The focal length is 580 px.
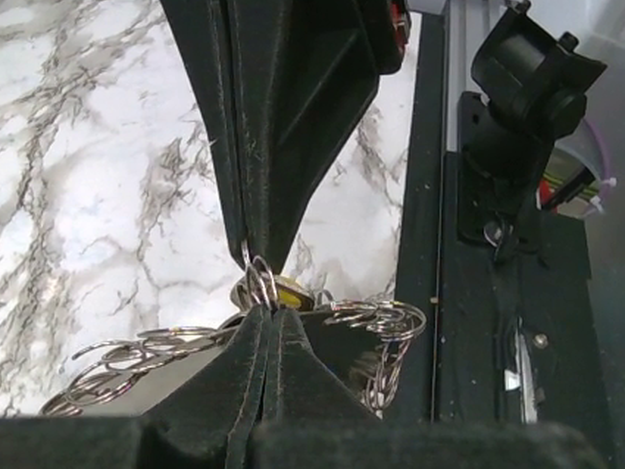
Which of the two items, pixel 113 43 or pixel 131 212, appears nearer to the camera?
pixel 131 212

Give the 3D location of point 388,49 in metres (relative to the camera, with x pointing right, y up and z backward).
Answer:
(0.025, 0.061, -0.192)

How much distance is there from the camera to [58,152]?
48.8 cm

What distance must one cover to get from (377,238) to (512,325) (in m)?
0.125

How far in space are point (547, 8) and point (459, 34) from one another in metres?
0.277

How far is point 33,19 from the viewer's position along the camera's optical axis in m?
0.594

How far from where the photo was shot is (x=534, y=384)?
411 millimetres

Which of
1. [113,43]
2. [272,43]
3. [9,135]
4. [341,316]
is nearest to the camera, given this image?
[272,43]

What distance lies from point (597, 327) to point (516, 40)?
0.230 meters

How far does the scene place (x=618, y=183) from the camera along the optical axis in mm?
560

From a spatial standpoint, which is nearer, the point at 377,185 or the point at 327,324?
the point at 327,324

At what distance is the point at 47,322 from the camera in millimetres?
391

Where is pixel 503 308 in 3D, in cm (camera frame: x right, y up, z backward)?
(15.0, -5.8, -45.3)

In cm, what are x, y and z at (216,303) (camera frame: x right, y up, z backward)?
(-7.0, -5.1, -41.9)

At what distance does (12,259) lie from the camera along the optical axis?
1.370ft

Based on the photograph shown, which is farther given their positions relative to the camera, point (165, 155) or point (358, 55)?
point (165, 155)

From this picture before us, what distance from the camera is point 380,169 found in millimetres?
528

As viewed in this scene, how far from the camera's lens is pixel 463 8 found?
72.4 cm

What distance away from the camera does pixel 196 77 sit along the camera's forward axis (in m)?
0.159

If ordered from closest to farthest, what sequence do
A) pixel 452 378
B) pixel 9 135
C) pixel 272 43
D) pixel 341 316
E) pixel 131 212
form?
pixel 272 43
pixel 341 316
pixel 452 378
pixel 131 212
pixel 9 135

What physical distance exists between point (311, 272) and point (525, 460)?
41.6cm

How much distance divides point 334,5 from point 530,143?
1.177 feet

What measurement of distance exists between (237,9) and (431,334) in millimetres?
336
